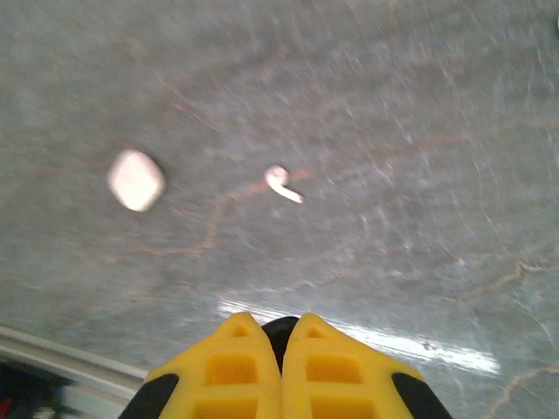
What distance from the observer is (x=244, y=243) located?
11.09 inches

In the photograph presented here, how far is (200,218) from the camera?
0.29 metres

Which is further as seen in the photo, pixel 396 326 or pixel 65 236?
pixel 65 236

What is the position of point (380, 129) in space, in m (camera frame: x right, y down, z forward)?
(0.070, -0.055, 0.244)

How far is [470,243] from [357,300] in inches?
3.42

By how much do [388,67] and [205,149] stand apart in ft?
0.52

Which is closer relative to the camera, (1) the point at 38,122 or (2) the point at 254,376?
(2) the point at 254,376

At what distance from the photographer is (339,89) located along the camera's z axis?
0.25m

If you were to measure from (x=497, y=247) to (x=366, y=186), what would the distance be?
0.09 meters

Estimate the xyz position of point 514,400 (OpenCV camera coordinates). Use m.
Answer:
(0.151, 0.126, 0.221)

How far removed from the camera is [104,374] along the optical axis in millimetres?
335

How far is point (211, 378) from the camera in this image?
0.07 m

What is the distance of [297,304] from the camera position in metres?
0.27

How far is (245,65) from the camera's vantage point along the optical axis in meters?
0.28

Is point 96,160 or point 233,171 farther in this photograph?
point 96,160

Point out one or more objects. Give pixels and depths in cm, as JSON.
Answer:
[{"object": "black earbud", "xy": [281, 329], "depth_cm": 8.2}]

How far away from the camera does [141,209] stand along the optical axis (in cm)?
30.2

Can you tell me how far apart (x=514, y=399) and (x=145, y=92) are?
371 millimetres
